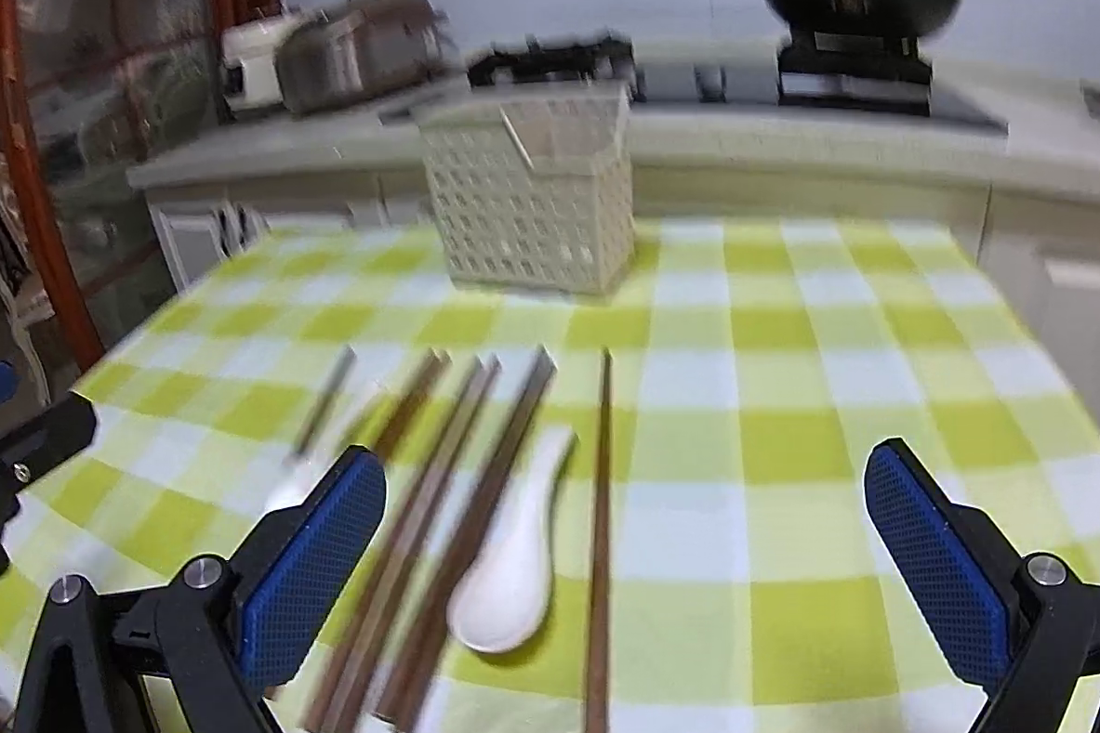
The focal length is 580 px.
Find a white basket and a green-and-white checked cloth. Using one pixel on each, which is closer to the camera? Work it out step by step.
White basket: pixel (527, 173), depth ≈ 39.9 cm
Green-and-white checked cloth: pixel (790, 706), depth ≈ 16.1 cm
Depths: 16.1 < 39.9
Closer: green-and-white checked cloth
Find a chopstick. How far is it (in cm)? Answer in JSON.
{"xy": [414, 673], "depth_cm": 17.7}
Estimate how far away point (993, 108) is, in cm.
64.9
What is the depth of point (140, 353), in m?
0.40
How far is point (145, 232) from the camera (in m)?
1.10
